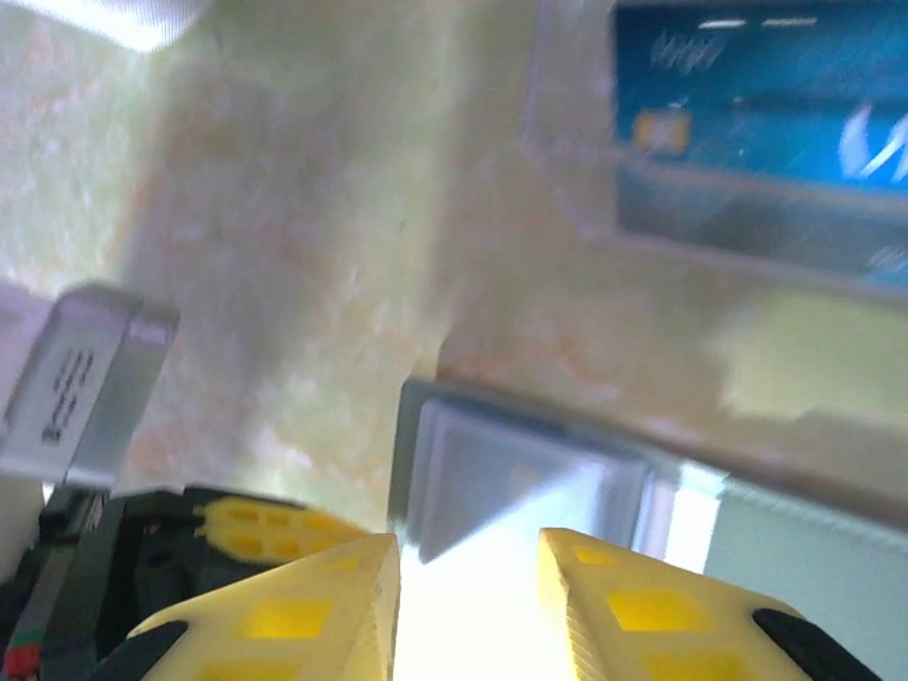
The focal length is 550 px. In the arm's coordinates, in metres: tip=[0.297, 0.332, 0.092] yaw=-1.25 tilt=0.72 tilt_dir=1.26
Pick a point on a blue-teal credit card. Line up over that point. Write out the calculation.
Blue-teal credit card: pixel (759, 92)
Going straight down, the gripper lands at: (609, 468)
Gap right in the picture ~ 0.039 m
Gap up in the picture ~ 0.080 m
Picture right, in the arm's axes = (cos(yaw), sin(yaw)) = (cos(-1.25), sin(-1.25)) = (0.315, -0.949)
Picture up, in the arm's axes = (-sin(yaw), cos(yaw)) = (0.949, 0.315)
Move = gap right * picture right + gap up * picture up = 0.039 * (0.315, -0.949) + 0.080 * (0.949, 0.315) = (0.088, -0.012) m
New position = tip + move = (0.297, 0.332) + (0.088, -0.012) = (0.385, 0.320) m
Distance to move = sqrt(0.088**2 + (-0.012)**2) = 0.089 m
Lined up before moving (within 0.02 m)? 0.089 >= 0.02, so no
